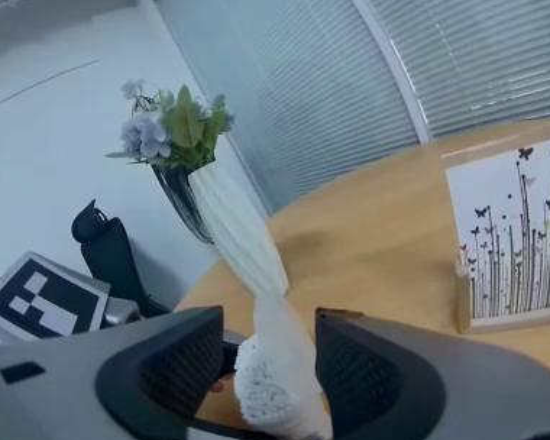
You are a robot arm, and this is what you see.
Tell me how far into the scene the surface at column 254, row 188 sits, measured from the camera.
about 151.6 centimetres

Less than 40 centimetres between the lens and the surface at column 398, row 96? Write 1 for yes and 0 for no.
0

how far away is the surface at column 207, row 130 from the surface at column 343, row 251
about 27.0 centimetres

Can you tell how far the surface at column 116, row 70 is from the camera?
about 110.9 centimetres

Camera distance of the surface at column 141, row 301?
about 94.4 centimetres

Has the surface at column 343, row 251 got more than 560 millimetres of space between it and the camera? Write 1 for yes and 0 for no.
0

